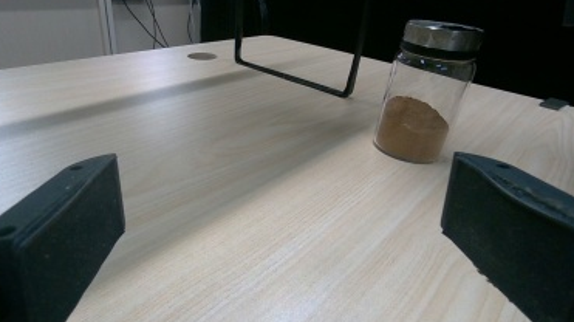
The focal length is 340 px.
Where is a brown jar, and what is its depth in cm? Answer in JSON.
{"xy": [426, 92], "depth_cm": 25.7}
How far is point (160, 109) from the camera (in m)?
0.352
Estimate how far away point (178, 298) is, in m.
0.156
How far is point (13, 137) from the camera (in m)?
0.282
